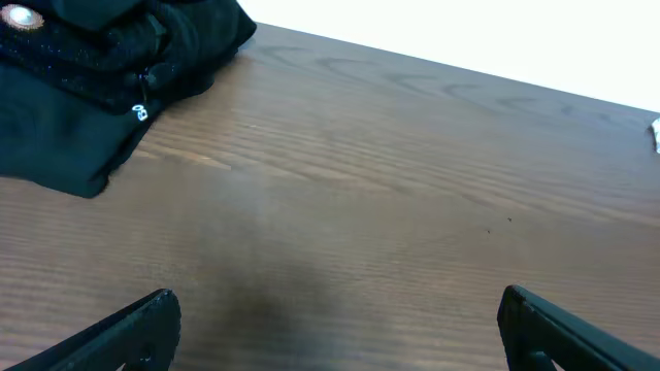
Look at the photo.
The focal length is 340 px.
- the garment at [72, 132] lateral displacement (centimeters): left 20
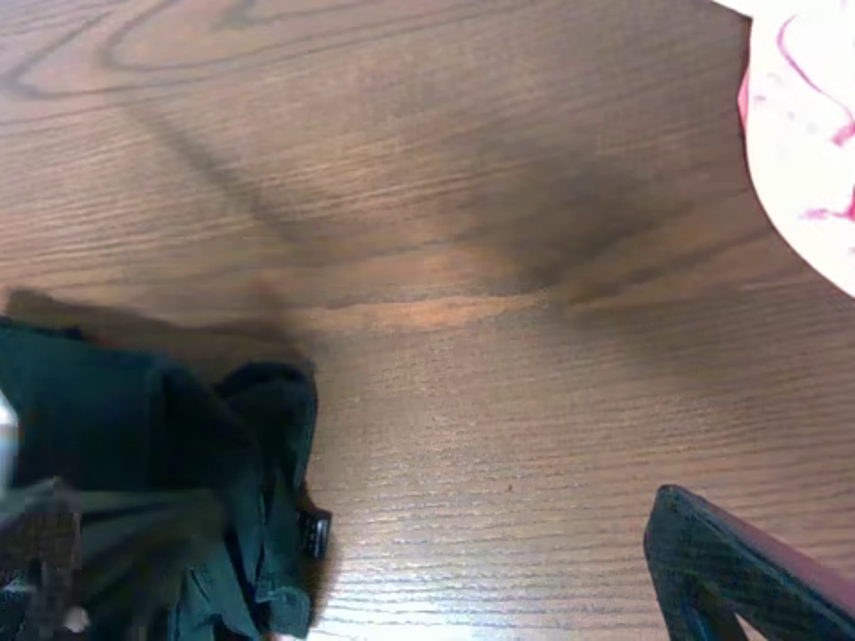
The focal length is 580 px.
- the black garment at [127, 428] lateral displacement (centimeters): left 12
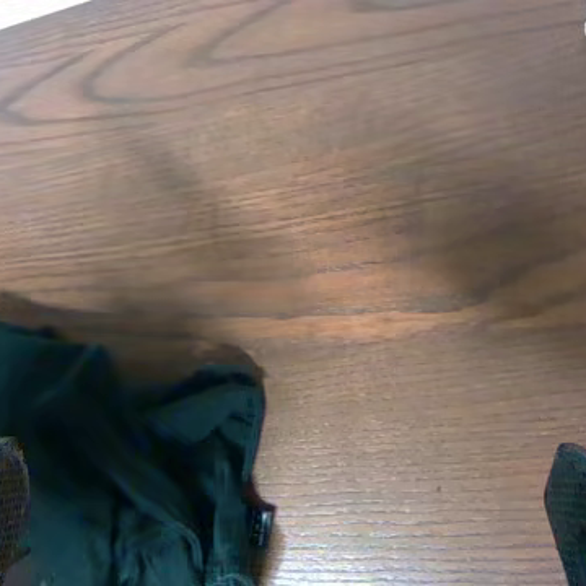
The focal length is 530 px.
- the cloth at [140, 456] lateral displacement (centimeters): left 8
